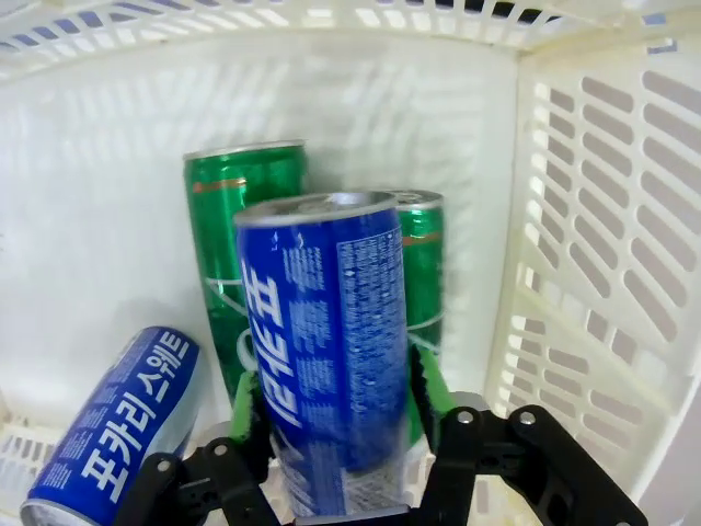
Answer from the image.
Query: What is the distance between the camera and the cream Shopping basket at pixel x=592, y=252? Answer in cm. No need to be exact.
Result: roughly 14 cm
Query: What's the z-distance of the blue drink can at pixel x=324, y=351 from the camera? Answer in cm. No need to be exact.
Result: roughly 11 cm
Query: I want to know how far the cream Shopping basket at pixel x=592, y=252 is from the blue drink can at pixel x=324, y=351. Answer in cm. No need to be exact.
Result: roughly 11 cm
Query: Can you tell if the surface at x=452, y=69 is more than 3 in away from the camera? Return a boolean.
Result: true
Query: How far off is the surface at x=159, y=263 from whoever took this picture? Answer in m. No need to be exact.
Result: roughly 0.19 m
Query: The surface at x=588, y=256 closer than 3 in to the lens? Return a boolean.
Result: false
